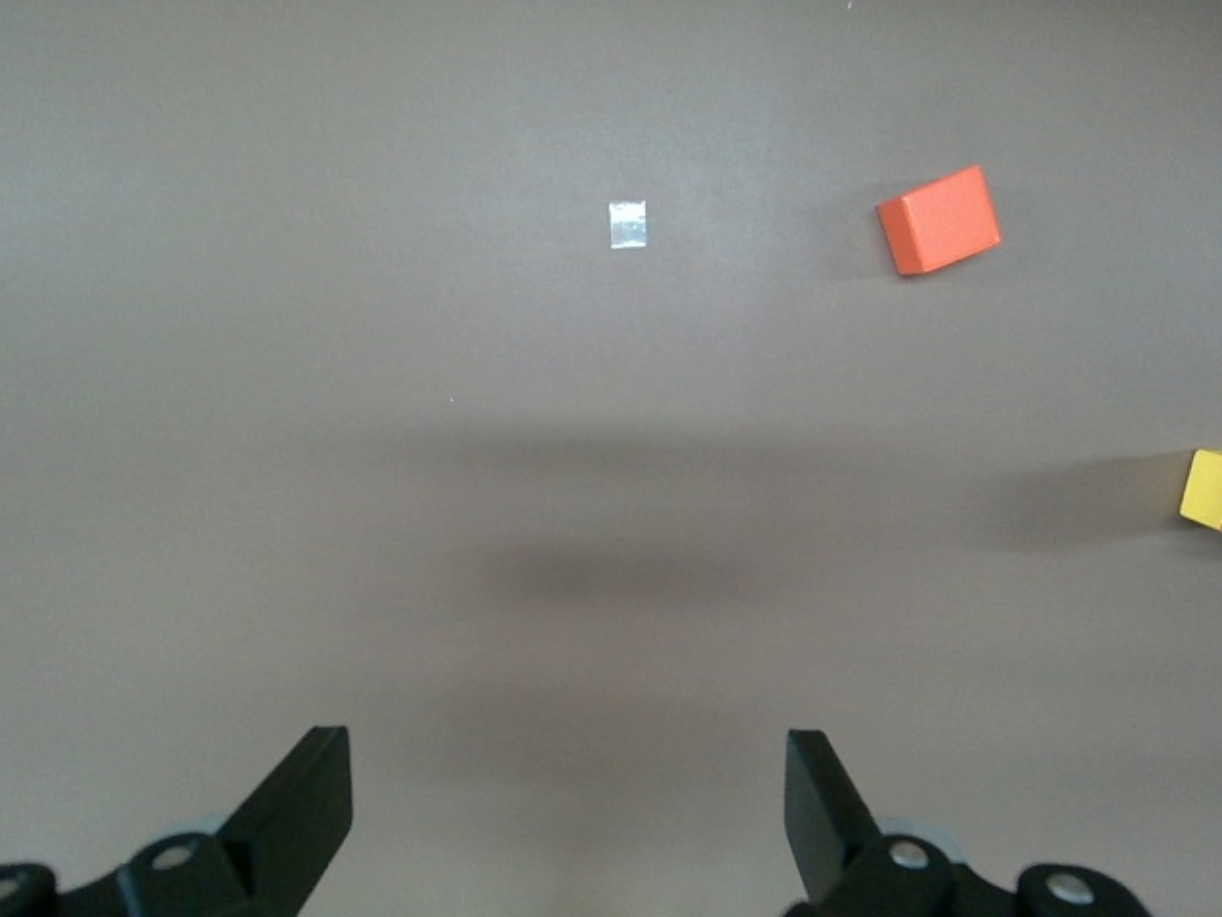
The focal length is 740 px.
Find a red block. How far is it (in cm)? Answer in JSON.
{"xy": [940, 224], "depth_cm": 45.4}
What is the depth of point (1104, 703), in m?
0.57
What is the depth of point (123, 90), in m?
0.49
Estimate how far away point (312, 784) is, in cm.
13.0
